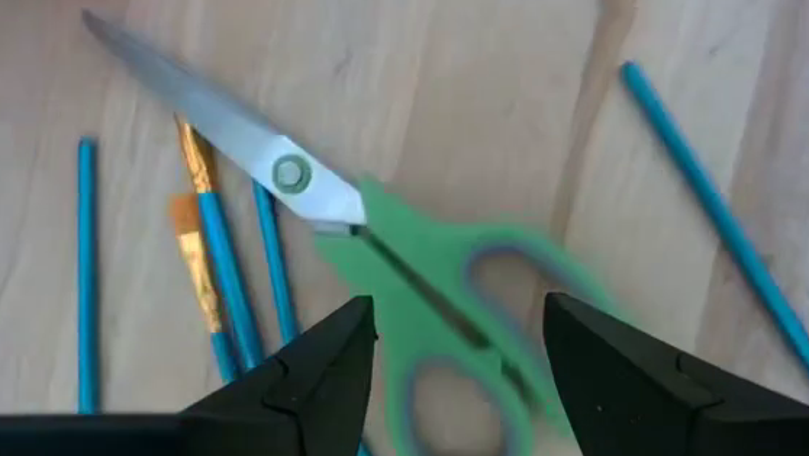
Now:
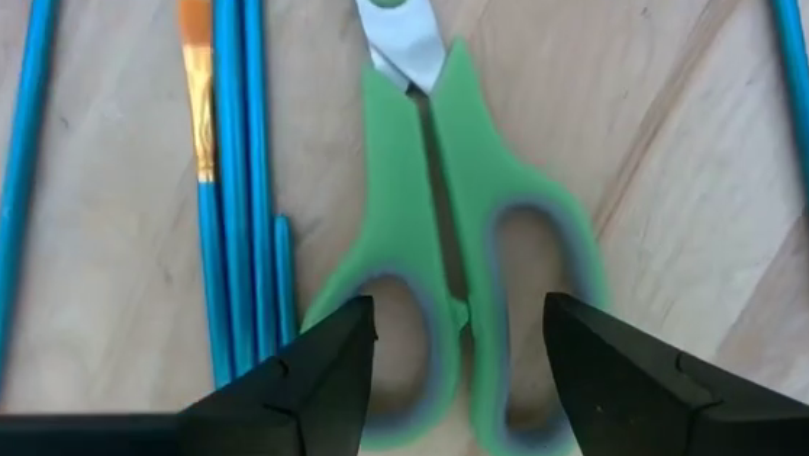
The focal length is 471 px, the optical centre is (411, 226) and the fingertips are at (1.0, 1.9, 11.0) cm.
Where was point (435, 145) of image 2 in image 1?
[393, 256]
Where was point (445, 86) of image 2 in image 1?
[373, 211]
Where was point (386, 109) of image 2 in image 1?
[341, 252]
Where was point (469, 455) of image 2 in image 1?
out of view
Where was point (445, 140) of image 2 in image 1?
[395, 247]
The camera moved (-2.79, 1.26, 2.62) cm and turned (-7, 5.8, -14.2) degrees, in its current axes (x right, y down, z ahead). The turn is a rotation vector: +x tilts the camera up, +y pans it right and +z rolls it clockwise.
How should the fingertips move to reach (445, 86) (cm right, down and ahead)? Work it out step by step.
Match in image 1: (373, 211)
Lens distortion: small
Corrected for the turn = (373, 211) rotated by (7, -5.8, 14.2) degrees = (336, 138)
Parallax in x = 336 - 445 = -109 px
Pixels from centre = 336 - 411 = -75 px
Depth = (focal length * move right - pixels from centre * move ahead) / parallax = (471 * (-2.79) - (-75) * 2.62) / (-109) = (-1314.09 - (-196.5)) / (-109) = -1117.59 / (-109) = 10.3 cm
Right of the camera = (x - centre x) * depth / focal length = (445 - 411) * 10.3 / 471 = 0.7 cm
Down from the camera = (y - centre y) * depth / focal length = (86 - 226) * 10.3 / 471 = -3.1 cm
Offset = (right, down, depth) - fingertips = (0.7, -3.1, 10.3) - (1.0, 1.9, 11.0) = (-0.3, -5.0, -0.7) cm
Between the fingers? no
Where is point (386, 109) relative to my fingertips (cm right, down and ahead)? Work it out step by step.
Match in image 1: (341, 252)
Lens distortion: small
Corrected for the turn = (341, 252) rotated by (7, -5.8, 14.2) degrees = (294, 170)
Parallax in x = 294 - 386 = -92 px
Pixels from centre = 294 - 411 = -117 px
Depth = (focal length * move right - pixels from centre * move ahead) / parallax = (471 * (-2.79) - (-117) * 2.62) / (-92) = (-1314.09 - (-306.54)) / (-92) = -1007.55 / (-92) = 11.0 cm
Right of the camera = (x - centre x) * depth / focal length = (386 - 411) * 11.0 / 471 = -0.6 cm
Down from the camera = (y - centre y) * depth / focal length = (109 - 226) * 11.0 / 471 = -2.7 cm
Offset = (right, down, depth) - fingertips = (-0.6, -2.7, 11.0) - (1.0, 1.9, 11.0) = (-1.6, -4.6, 0.0) cm
Between the fingers? no
